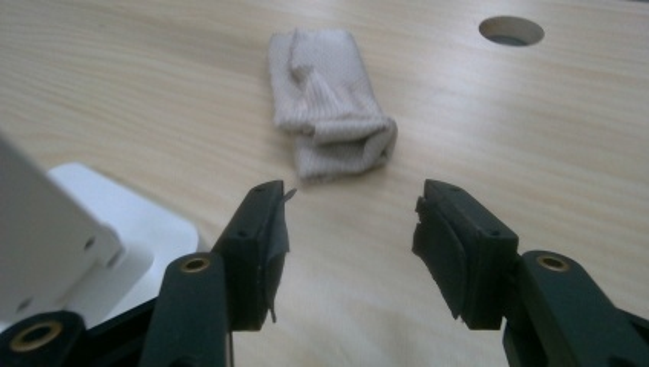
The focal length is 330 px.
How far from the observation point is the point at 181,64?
0.915 feet

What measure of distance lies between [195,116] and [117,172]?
6.2 centimetres

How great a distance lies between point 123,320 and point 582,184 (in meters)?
0.215

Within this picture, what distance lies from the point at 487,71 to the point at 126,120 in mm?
267

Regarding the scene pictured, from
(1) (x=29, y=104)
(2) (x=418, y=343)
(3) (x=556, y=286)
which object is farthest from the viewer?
(1) (x=29, y=104)

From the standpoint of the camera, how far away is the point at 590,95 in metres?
0.222

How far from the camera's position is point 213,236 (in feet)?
0.574

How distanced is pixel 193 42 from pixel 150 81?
6.1cm

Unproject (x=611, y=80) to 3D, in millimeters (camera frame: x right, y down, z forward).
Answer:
(200, -72, 230)

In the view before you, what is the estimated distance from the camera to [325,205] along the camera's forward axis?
182 mm

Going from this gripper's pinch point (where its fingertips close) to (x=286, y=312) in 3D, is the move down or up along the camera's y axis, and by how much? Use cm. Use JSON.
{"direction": "down", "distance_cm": 5.1}

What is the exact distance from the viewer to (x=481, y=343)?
0.135m

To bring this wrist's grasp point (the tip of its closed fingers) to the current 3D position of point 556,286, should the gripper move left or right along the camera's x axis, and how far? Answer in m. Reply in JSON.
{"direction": "right", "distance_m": 0.033}

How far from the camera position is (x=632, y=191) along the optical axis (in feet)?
0.571

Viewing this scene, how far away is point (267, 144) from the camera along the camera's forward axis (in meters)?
0.214

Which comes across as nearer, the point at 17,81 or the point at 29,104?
the point at 29,104

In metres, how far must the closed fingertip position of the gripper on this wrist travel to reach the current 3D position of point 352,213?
0.067

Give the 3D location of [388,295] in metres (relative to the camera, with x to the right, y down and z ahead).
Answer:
(0.029, 0.051, 0.150)

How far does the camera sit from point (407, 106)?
227mm

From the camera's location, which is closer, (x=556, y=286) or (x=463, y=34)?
(x=556, y=286)

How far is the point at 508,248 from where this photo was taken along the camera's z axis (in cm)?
7.0

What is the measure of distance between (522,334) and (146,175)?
0.682 feet

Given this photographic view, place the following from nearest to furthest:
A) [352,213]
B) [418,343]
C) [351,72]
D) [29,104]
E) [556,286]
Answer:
[556,286] < [418,343] < [352,213] < [351,72] < [29,104]

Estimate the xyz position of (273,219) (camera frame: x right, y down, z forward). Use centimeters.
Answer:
(-1.3, 0.9, 8.4)

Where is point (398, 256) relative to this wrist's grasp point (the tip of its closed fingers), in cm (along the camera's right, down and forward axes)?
(2.7, 2.9, 4.9)

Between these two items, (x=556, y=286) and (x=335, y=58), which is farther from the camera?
(x=335, y=58)

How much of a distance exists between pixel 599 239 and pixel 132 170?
261 millimetres
